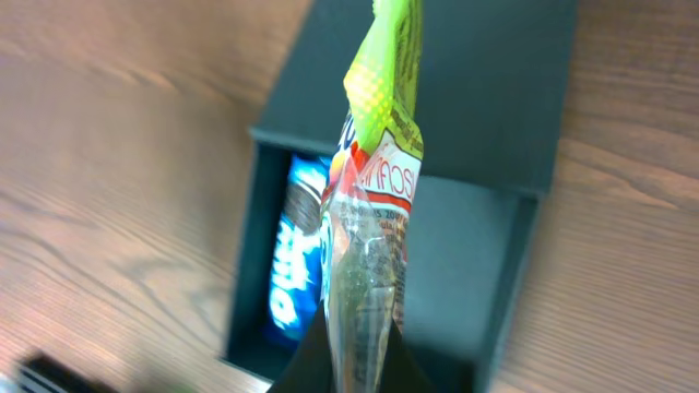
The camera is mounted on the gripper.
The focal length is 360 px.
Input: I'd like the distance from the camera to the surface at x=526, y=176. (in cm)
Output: 20.7
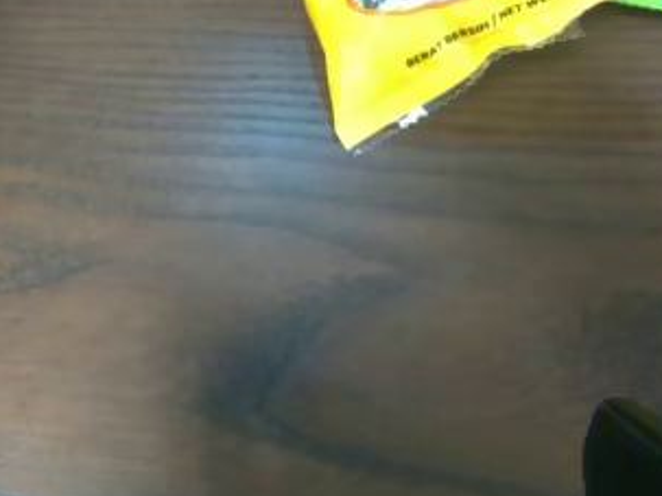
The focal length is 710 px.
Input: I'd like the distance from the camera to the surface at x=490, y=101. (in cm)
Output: 21.2
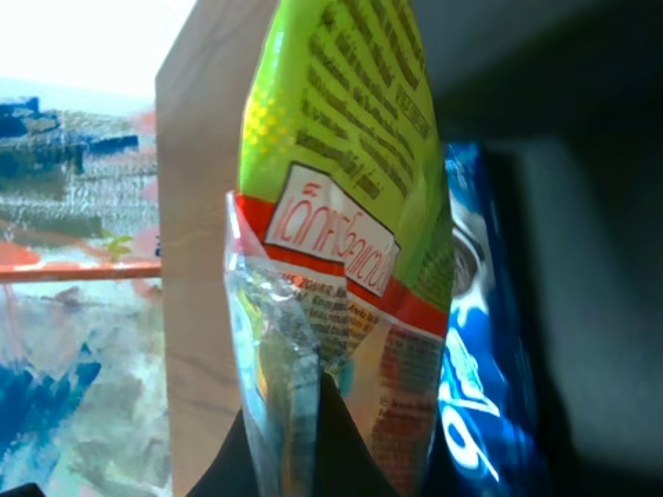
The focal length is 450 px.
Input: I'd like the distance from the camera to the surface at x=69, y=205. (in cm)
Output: 96.2
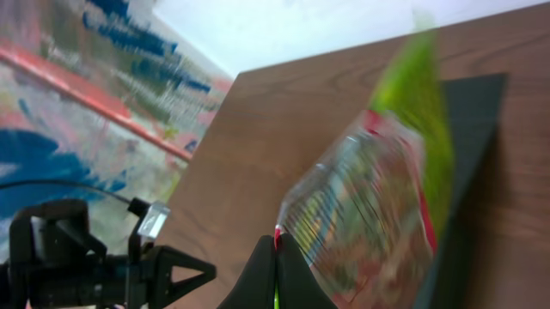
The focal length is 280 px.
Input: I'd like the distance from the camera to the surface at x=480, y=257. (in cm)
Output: 31.1
